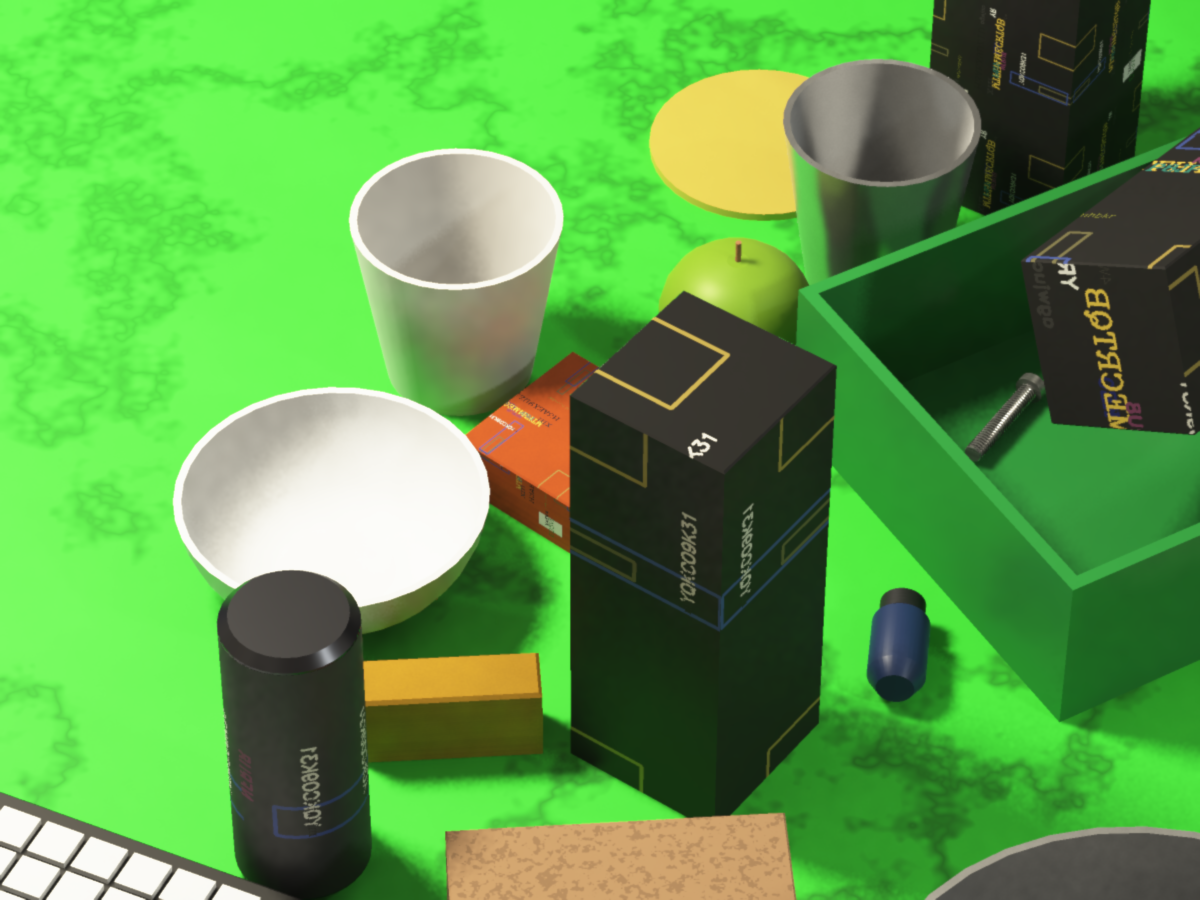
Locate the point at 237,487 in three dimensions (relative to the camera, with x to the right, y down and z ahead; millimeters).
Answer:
(-149, 15, 1935)

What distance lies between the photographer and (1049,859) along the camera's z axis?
5.508ft

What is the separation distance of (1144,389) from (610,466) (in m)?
0.252

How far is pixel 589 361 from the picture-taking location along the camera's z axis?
1.981m

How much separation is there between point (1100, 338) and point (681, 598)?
8.92 inches

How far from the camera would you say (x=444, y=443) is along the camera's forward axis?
6.331 ft

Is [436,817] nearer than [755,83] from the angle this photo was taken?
Yes

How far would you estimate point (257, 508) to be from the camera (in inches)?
76.36

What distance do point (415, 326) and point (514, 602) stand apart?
126 mm

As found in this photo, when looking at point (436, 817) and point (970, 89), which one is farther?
point (970, 89)

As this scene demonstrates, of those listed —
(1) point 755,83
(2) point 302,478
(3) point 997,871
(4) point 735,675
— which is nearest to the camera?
(3) point 997,871

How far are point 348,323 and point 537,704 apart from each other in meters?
0.268

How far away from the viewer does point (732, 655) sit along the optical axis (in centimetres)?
176.8

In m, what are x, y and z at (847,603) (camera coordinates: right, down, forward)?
(0.101, 0.062, 1.918)

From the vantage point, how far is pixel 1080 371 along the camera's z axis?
6.169 ft

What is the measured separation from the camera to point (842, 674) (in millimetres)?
1889

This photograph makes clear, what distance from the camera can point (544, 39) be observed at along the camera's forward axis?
217.9cm
